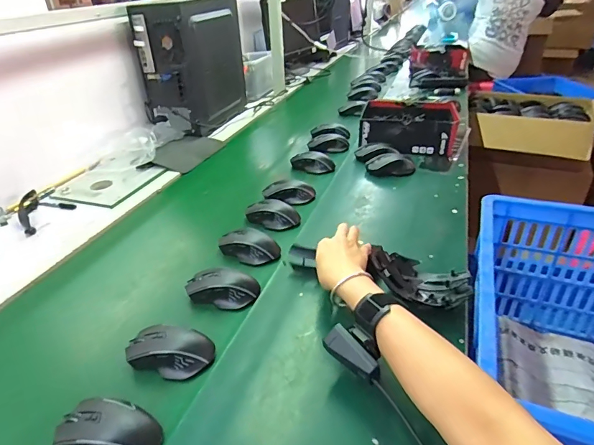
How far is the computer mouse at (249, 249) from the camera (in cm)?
73.7
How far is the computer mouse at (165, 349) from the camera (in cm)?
54.0
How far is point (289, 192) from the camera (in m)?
0.897
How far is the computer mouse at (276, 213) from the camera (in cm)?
83.6
